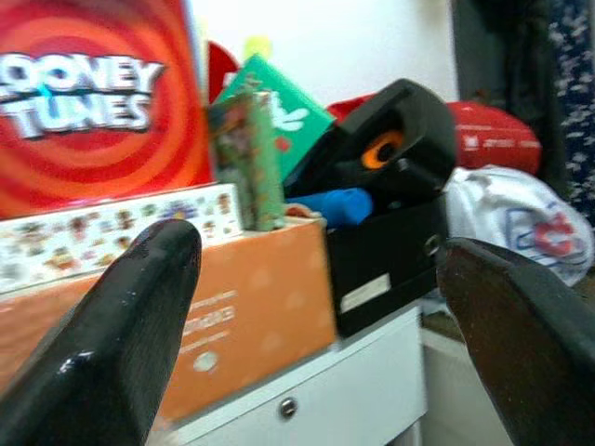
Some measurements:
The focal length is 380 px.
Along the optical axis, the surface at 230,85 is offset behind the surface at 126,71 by 0.149 metres.
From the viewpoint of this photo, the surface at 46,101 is 0.304 metres away.
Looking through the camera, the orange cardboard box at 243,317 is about 0.341 metres away.
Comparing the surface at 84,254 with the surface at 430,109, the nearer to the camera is the surface at 84,254.
